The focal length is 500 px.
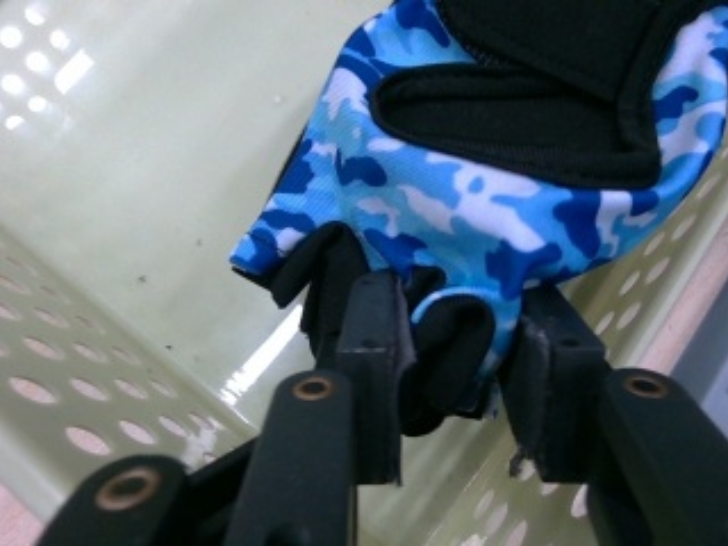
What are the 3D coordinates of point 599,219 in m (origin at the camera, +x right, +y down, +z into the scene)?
(0.034, -0.008, 0.068)

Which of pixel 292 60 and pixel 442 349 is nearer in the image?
pixel 442 349

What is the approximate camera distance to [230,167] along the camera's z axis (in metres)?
0.19

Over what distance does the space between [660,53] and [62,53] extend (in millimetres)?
218

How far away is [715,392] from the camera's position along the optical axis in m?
0.07

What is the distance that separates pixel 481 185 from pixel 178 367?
0.435 ft

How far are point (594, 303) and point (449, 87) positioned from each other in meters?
0.10

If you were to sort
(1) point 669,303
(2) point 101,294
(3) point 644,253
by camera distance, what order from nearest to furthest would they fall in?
1. (1) point 669,303
2. (3) point 644,253
3. (2) point 101,294

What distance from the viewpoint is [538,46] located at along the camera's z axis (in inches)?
3.29

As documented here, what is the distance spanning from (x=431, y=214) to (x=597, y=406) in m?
0.04

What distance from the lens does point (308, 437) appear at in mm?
60

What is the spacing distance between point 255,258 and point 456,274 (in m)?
0.04

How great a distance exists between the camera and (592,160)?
0.235ft

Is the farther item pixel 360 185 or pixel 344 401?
pixel 360 185

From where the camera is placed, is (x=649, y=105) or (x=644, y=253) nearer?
(x=649, y=105)

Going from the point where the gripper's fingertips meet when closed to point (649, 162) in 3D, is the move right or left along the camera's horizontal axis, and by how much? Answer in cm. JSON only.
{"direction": "right", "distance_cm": 2.3}

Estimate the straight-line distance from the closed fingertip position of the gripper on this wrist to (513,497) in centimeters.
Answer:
4.8

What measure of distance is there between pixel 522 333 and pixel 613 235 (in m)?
0.02

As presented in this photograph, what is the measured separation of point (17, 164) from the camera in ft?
0.64

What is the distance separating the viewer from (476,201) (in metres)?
0.07

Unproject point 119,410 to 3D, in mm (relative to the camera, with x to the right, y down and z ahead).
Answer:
(-56, 32, 119)

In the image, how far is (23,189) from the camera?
7.60 inches

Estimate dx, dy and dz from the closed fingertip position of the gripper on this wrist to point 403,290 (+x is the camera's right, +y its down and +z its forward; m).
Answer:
(-0.013, -0.004, -0.021)

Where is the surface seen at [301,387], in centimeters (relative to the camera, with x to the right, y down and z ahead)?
(-0.9, 1.6, 7.0)

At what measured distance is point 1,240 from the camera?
0.18 meters

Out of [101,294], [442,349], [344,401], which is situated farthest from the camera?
[101,294]

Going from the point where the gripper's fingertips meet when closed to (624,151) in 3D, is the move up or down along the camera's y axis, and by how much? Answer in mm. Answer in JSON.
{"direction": "up", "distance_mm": 27}
